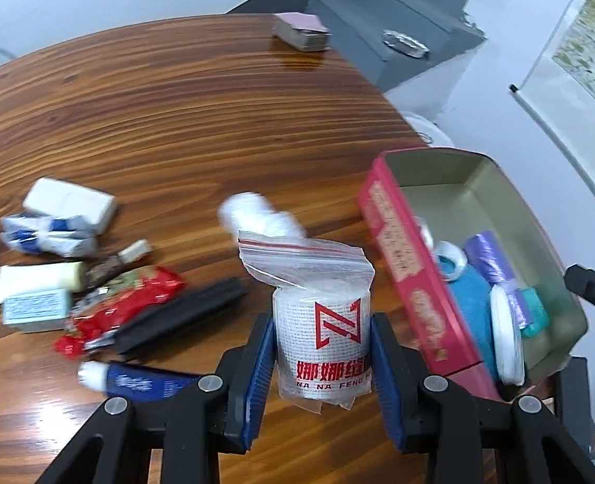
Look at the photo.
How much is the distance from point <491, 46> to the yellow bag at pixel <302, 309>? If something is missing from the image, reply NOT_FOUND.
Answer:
NOT_FOUND
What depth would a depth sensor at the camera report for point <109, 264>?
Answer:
0.214 m
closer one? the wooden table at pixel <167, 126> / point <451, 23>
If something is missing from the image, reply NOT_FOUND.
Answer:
the wooden table at pixel <167, 126>
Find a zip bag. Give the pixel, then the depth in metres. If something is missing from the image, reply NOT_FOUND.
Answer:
<324, 357>, 0.098 m
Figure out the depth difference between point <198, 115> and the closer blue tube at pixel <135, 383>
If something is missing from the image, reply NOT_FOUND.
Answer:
0.180 m
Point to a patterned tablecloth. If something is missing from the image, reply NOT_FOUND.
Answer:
NOT_FOUND
